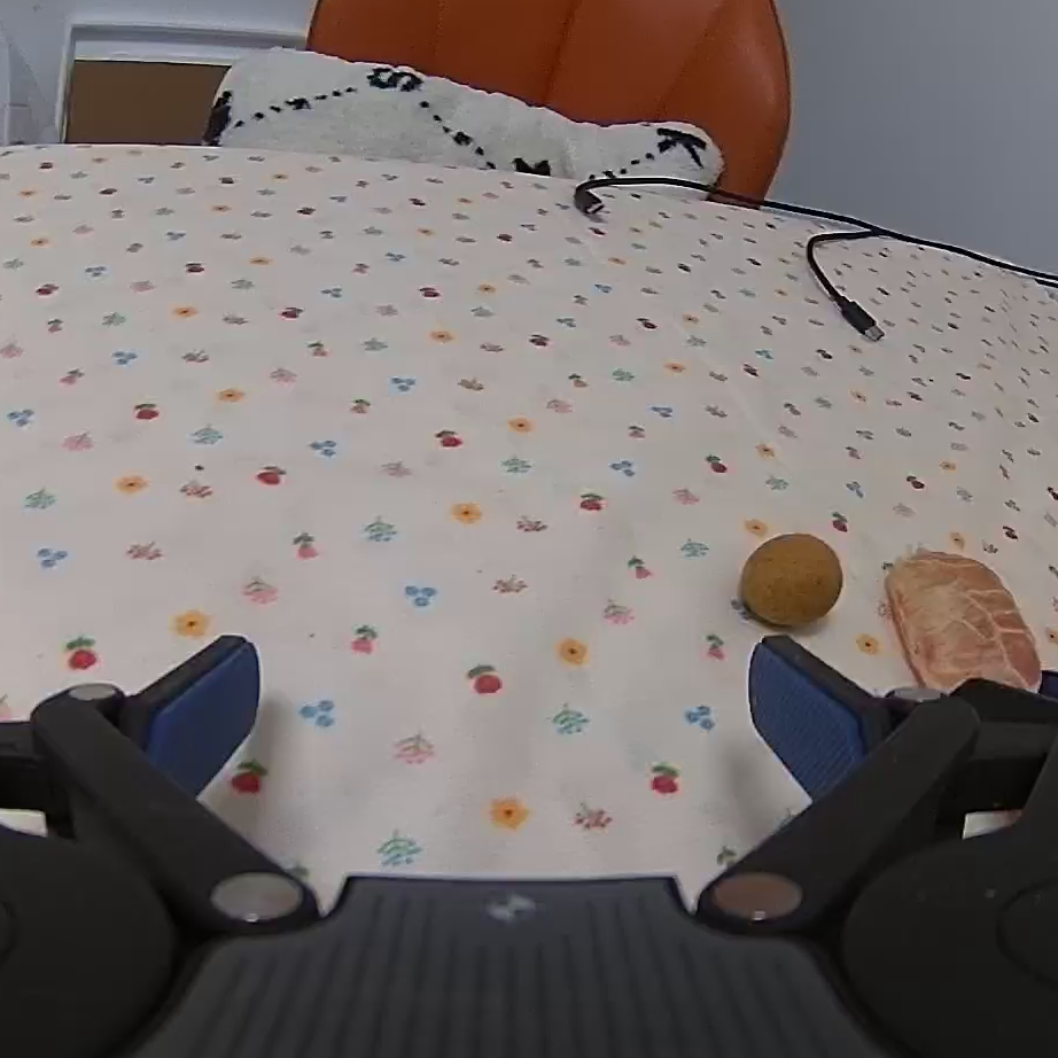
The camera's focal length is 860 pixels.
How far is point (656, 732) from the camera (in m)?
0.186
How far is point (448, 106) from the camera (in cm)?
73.1
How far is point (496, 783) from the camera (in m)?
0.167
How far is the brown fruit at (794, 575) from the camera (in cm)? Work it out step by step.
True size ≈ 2.7 cm
Edges: (766, 625), (816, 537)
Size in pixels = √((816 - 766)² + (625 - 537)²) = 101 px
Distance = focal length · true size / size in pixels = 860 · 2.7 / 101 = 23.0 cm
